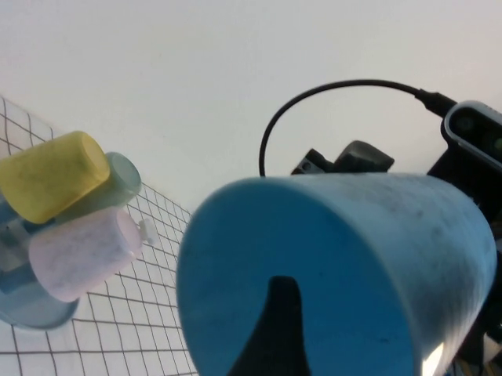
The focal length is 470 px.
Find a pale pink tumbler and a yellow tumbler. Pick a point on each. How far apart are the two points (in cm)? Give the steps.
Pale pink tumbler: pixel (77, 254), depth ~ 42.2 cm
Yellow tumbler: pixel (48, 176), depth ~ 43.3 cm
Gap in the image plane ~ 7.6 cm
Depth gap = 43.3 - 42.2 = 1.1 cm
Total distance = sqrt(gap in the image plane**2 + depth gap**2) = sqrt(7.6**2 + 1.1**2) = 7.7 cm
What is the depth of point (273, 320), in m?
0.089
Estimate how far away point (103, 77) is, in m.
0.652
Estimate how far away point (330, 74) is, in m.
0.783
